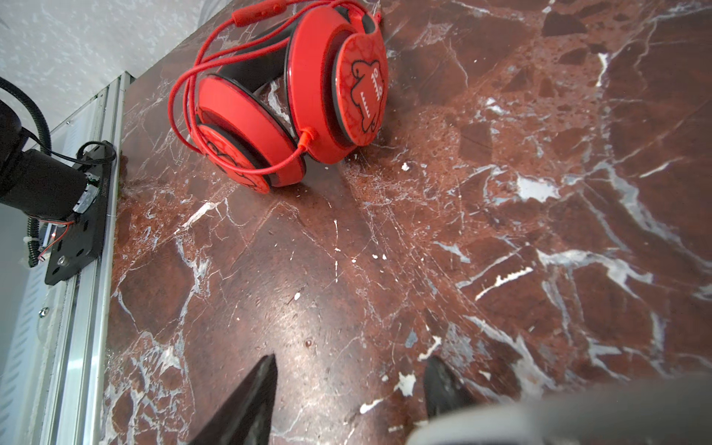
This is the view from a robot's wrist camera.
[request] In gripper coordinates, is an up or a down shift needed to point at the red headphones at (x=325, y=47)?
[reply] up
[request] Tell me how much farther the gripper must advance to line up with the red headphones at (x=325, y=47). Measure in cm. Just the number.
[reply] 10.1
